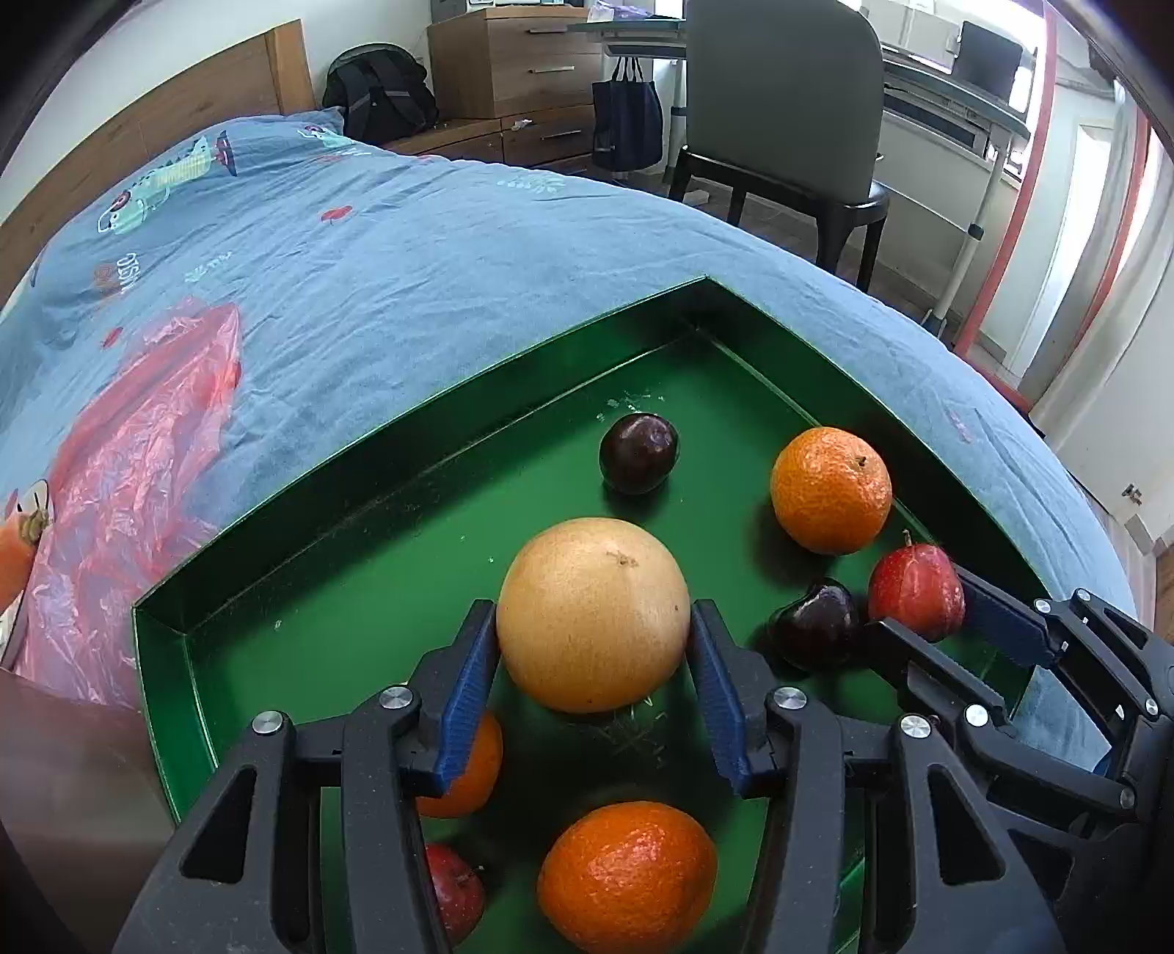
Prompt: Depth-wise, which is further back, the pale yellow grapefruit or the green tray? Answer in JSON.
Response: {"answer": "green tray"}

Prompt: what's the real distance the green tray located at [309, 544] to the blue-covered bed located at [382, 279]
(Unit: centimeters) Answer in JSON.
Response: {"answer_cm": 19.9}

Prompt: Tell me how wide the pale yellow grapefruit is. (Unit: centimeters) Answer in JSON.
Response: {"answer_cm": 4.7}

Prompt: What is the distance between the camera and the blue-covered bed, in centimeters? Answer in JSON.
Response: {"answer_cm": 25.9}

